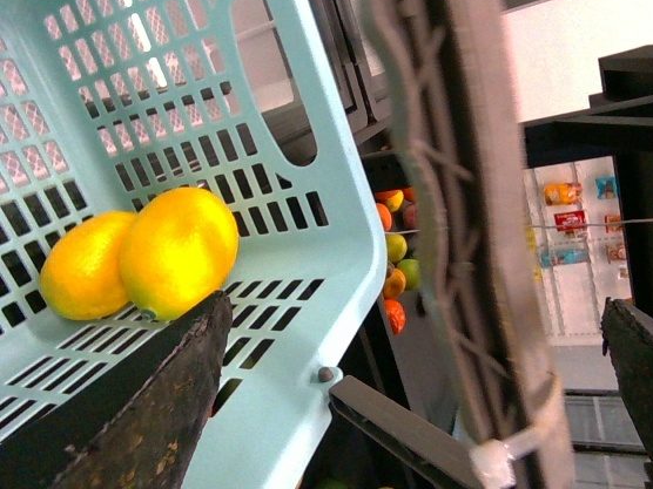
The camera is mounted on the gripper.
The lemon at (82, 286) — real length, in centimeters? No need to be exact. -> 6 centimeters
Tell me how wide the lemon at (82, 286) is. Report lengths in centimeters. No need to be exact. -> 4 centimeters
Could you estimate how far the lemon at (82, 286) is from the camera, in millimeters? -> 277 millimeters
